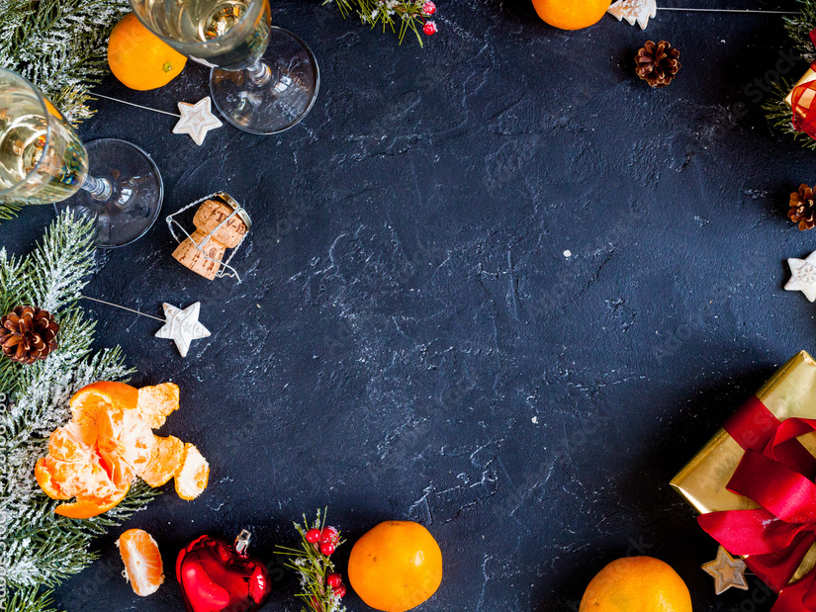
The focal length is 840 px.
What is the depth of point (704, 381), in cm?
52.5
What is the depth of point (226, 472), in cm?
52.2
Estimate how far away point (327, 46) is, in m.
0.530
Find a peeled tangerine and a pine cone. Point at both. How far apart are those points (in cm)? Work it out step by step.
Peeled tangerine: pixel (117, 449), depth ≈ 48.1 cm
Pine cone: pixel (28, 334), depth ≈ 49.1 cm
Gap across the image ≈ 8.6 cm
Depth gap = 49.1 − 48.1 = 1.0 cm
Total distance = √(gap across the image² + depth gap²) = √(8.6² + 1.0²) = 8.7 cm
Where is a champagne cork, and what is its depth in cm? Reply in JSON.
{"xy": [209, 243], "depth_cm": 50.9}
